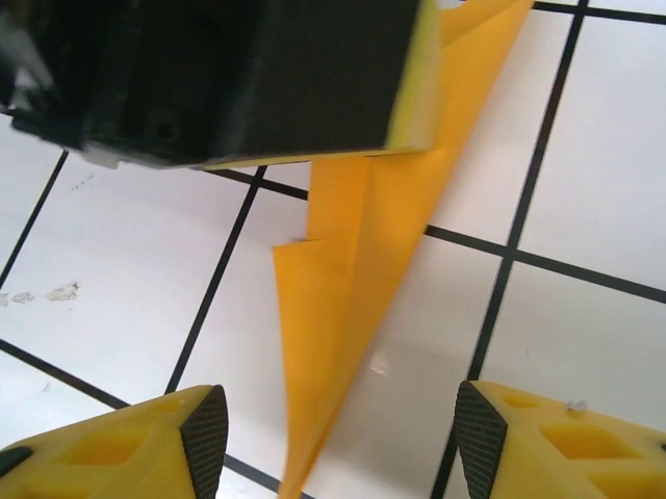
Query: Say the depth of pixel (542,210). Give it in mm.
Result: Roughly 141 millimeters
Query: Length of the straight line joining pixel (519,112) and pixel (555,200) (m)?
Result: Roughly 0.036 meters
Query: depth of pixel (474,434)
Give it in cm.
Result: Roughly 8.2 centimeters
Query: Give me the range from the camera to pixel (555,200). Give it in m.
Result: Roughly 0.141 meters
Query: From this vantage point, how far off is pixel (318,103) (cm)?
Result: Roughly 7.7 centimeters
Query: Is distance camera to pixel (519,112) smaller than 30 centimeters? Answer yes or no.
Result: Yes
